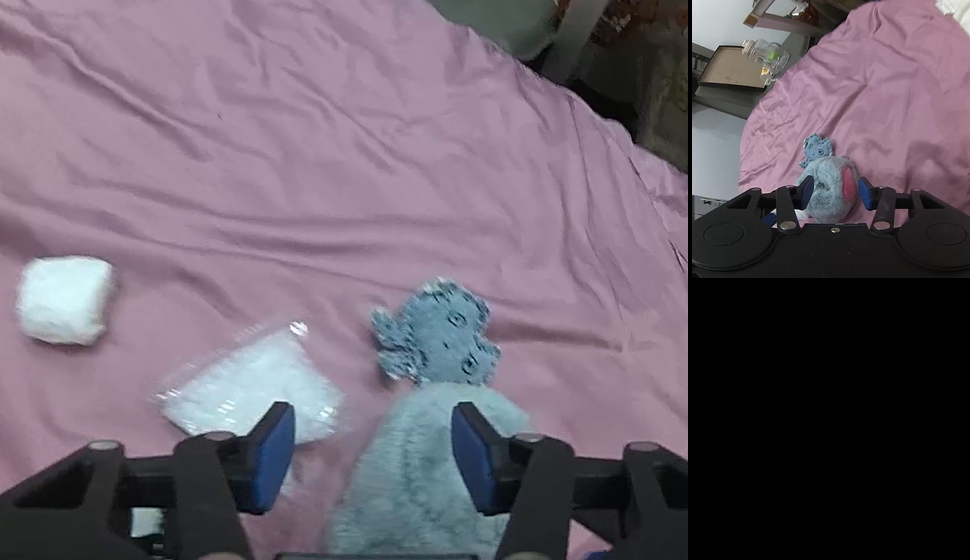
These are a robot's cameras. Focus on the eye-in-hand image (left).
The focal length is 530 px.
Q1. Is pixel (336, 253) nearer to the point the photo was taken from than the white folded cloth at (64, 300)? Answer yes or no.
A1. no

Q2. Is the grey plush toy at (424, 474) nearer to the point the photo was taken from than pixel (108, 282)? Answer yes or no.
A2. yes

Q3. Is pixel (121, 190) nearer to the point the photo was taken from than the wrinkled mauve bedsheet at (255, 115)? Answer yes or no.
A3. yes

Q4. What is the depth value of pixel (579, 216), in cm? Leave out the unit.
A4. 34.9

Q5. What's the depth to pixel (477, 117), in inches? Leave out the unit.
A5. 15.0

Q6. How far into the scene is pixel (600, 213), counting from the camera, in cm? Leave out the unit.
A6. 36.3

